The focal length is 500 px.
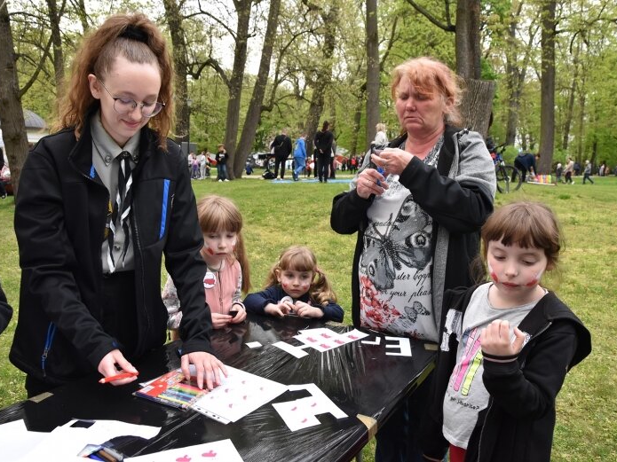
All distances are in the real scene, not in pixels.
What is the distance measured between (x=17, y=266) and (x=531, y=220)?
20.7 feet

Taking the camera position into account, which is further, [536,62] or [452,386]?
[536,62]

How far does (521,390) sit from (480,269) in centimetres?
78

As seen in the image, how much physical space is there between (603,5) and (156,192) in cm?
1621

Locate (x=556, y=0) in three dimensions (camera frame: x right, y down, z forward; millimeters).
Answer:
(6805, -6341, 13777)

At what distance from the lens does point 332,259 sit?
6414 millimetres

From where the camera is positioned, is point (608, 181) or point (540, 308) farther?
point (608, 181)

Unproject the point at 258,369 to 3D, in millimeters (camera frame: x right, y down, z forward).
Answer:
(-186, 518, 1877)

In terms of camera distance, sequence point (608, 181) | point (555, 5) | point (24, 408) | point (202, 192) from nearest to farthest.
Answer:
point (24, 408)
point (202, 192)
point (555, 5)
point (608, 181)

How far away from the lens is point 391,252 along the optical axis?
2.18 m

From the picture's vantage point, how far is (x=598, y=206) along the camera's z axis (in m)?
10.3

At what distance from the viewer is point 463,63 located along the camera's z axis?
8.39m

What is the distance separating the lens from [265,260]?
250 inches

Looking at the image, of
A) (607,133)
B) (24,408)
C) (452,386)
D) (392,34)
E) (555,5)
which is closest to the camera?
(24,408)

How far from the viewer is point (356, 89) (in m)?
19.8

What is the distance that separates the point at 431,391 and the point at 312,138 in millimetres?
23354

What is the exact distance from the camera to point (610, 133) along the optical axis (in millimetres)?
36929

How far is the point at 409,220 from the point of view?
84.8 inches

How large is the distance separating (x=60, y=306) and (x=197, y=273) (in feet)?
1.57

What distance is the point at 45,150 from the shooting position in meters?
1.58

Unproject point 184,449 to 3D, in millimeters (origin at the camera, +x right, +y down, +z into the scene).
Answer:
(-331, 581, 1336)

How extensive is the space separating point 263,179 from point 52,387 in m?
14.8
